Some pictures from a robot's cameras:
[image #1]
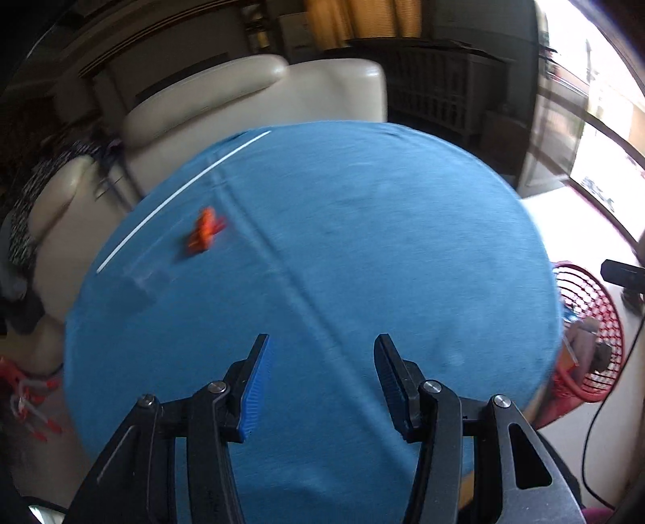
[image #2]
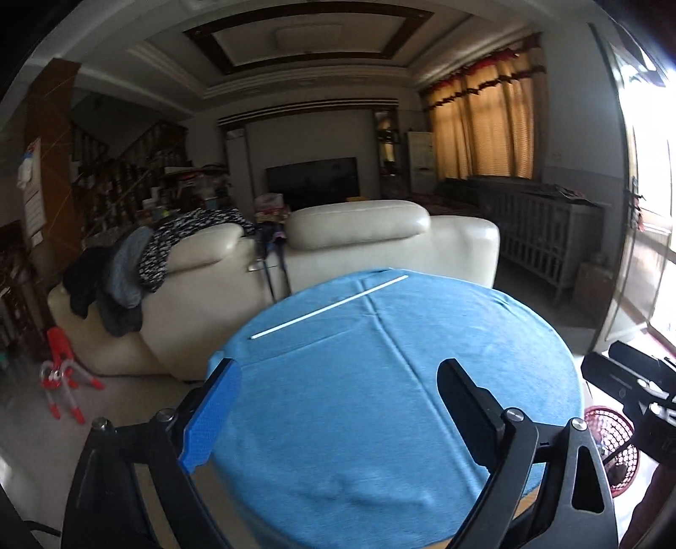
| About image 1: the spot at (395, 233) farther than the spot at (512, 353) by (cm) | 11.3 |
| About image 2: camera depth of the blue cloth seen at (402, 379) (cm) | 46.5 |
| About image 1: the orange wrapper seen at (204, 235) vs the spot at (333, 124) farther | spot at (333, 124) |
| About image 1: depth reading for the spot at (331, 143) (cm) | 48.3 |
